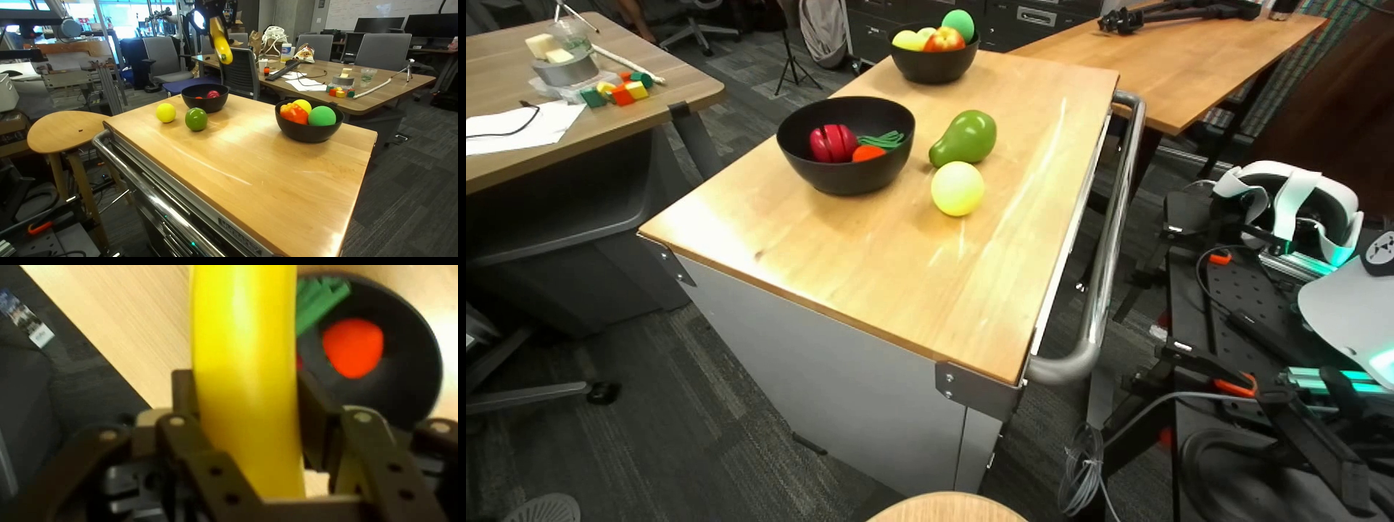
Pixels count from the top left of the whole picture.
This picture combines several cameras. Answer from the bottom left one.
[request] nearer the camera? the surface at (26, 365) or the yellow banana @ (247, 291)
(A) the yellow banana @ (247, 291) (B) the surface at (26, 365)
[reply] A
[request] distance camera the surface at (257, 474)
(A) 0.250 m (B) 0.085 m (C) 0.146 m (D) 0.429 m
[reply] C
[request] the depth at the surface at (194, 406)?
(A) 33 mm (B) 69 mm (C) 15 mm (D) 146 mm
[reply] D
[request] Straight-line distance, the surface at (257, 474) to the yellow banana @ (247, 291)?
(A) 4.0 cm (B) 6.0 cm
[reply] B
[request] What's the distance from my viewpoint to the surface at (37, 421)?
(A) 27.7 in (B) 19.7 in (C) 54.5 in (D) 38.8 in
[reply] C
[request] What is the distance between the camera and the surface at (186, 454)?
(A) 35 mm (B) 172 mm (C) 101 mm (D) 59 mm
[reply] C
